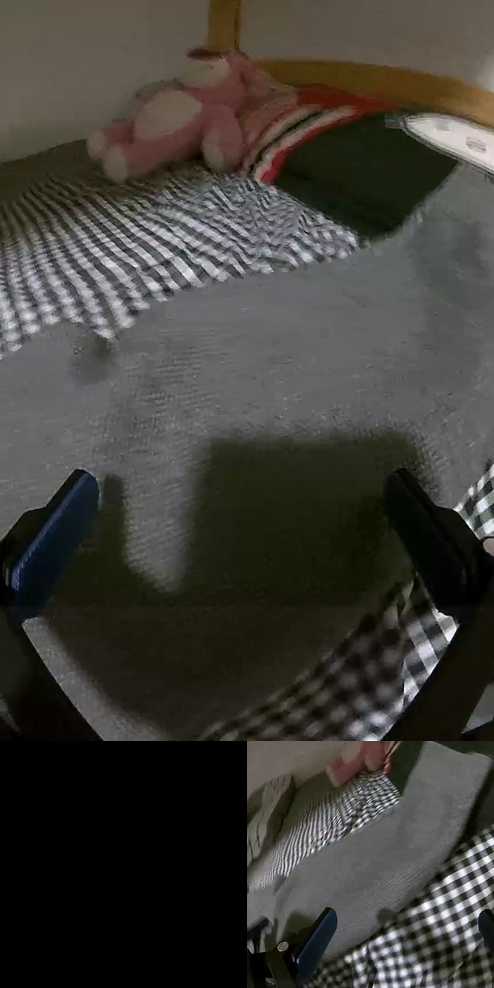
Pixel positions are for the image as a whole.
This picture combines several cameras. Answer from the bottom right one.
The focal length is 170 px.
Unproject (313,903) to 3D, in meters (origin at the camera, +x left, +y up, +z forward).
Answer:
(0.074, -0.048, 0.207)

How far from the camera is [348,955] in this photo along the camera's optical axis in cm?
17.6

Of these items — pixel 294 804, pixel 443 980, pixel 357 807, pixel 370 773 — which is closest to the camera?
pixel 443 980

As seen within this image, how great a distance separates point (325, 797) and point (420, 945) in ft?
1.869

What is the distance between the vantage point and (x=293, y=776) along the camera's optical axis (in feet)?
3.609

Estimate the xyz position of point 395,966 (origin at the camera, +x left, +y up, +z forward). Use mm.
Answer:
(-21, -106, 155)

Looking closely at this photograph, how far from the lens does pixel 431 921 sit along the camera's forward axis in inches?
6.08

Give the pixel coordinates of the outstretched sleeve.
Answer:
(444,790)

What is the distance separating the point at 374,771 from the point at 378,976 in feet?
1.842

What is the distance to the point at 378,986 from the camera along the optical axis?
0.153 metres

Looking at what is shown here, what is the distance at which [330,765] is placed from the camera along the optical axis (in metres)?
0.631

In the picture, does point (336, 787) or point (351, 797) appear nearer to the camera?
point (351, 797)

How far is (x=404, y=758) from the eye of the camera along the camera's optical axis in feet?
1.194

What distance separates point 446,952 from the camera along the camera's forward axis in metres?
0.137

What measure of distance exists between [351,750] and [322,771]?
0.699 metres

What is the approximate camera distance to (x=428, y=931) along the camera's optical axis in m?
0.153

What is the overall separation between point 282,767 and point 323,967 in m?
1.358

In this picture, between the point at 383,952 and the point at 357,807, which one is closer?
the point at 383,952
